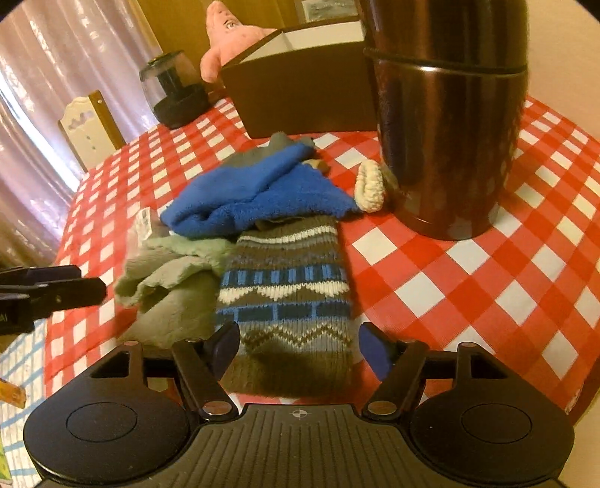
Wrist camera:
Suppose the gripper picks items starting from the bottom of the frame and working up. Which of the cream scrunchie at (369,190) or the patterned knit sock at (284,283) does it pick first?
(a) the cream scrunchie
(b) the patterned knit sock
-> b
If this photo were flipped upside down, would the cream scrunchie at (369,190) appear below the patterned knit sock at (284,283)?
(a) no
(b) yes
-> b
